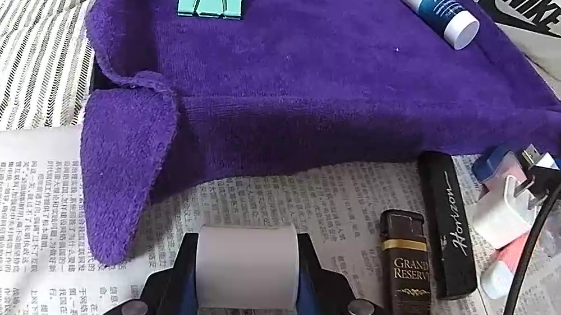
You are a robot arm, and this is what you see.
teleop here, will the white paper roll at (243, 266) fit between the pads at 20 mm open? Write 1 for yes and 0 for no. 0
